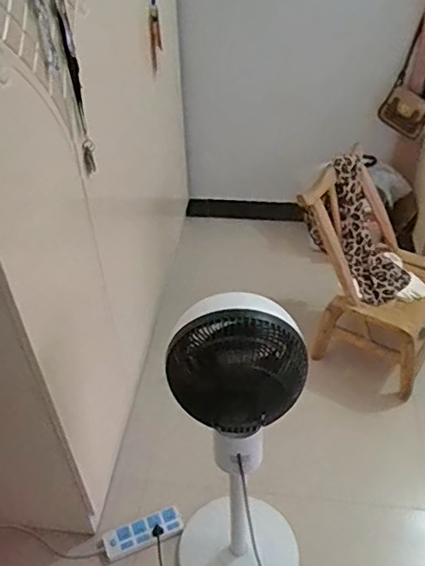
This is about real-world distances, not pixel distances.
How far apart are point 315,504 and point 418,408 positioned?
0.413m

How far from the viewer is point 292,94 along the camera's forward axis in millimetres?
2223

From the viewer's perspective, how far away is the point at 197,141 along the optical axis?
2.278 metres

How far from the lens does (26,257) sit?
1.116m

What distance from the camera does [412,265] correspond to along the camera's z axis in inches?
69.01

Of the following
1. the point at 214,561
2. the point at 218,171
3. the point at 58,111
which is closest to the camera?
the point at 58,111

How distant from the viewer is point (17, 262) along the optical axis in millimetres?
1102

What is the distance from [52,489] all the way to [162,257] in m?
1.004

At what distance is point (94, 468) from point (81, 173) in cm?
74.8

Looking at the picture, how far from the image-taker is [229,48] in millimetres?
2165

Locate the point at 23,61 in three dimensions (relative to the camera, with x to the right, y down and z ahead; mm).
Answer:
(-300, -350, 858)

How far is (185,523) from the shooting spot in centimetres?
136.3

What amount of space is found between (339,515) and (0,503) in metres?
0.912

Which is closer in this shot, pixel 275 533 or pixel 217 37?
pixel 275 533

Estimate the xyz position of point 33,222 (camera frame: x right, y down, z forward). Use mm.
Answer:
(-360, -121, 1081)

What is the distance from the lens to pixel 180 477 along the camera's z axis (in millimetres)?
1424

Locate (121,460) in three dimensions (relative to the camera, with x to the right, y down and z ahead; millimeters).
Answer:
(-244, 478, 1429)

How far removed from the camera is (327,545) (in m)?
1.491

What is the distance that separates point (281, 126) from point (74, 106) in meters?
1.387

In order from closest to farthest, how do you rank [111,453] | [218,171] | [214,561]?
[214,561]
[111,453]
[218,171]

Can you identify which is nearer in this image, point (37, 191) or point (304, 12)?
point (37, 191)

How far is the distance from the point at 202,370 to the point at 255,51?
171.4 centimetres

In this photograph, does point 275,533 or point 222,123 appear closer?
point 275,533
